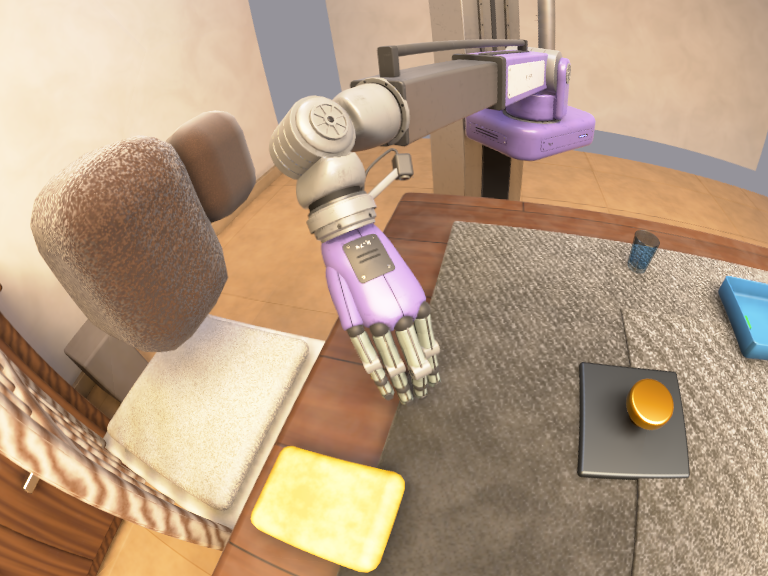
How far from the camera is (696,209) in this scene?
1.865 metres

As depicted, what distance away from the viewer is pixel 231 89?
2.109 meters

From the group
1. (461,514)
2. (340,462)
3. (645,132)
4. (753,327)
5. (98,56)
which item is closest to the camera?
(461,514)

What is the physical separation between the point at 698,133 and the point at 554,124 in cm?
373.3

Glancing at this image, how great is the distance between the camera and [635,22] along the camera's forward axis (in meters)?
2.075

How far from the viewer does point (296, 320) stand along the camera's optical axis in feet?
5.185

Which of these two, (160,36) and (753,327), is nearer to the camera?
(753,327)

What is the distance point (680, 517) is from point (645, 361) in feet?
0.643

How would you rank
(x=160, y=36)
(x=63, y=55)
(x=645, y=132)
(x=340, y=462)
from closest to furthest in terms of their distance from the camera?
(x=340, y=462) < (x=63, y=55) < (x=160, y=36) < (x=645, y=132)

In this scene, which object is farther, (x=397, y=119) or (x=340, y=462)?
(x=397, y=119)

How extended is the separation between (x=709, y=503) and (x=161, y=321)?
0.744 m

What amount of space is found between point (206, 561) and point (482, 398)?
1.150m

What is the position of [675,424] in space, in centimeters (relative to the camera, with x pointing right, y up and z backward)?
(32.2, -15.1, -27.4)

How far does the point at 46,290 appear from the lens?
1.130 metres

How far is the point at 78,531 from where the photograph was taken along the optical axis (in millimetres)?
662

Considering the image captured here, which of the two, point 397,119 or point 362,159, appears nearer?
point 397,119

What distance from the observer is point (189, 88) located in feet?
5.762

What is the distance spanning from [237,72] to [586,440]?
9.304 feet

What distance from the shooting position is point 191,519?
0.398m

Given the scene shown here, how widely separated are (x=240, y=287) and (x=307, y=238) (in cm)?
50.3

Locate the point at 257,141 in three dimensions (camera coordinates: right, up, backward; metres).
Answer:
(-1.011, 1.171, -2.523)

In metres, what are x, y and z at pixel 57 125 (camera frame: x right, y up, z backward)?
(-1.543, 0.768, -1.020)

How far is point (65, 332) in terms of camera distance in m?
1.247
